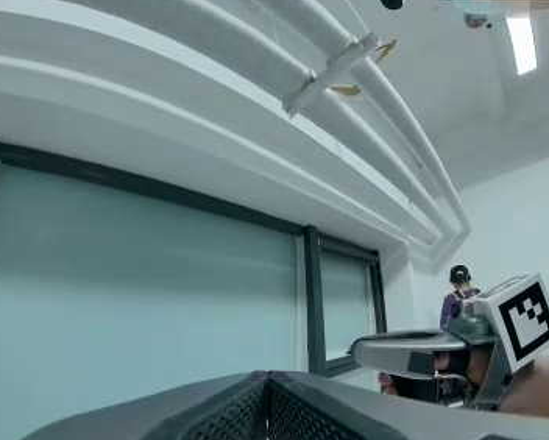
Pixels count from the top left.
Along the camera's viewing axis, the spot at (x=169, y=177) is 1.02 metres out.
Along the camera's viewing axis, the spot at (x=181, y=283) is 1.01 metres out.
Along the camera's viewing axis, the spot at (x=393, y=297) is 1.94 metres out.
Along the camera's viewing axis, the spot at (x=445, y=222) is 2.17 metres out.
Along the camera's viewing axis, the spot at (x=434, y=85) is 2.15 metres out.
